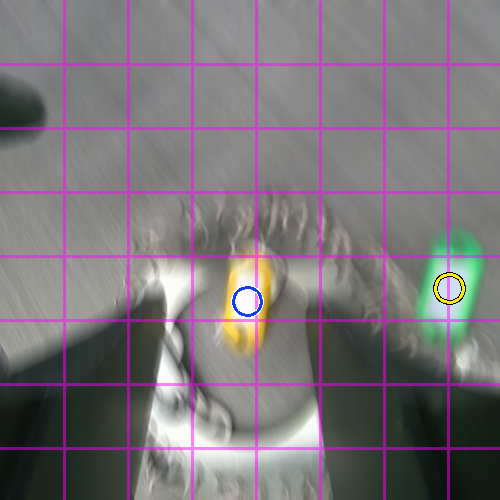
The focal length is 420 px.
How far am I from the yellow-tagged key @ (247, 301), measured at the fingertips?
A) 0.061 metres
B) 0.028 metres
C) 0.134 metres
A)
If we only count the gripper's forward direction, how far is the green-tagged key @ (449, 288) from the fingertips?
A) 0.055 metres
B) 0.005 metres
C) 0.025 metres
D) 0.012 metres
C)
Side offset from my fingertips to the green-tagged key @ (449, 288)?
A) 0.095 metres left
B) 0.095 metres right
B)
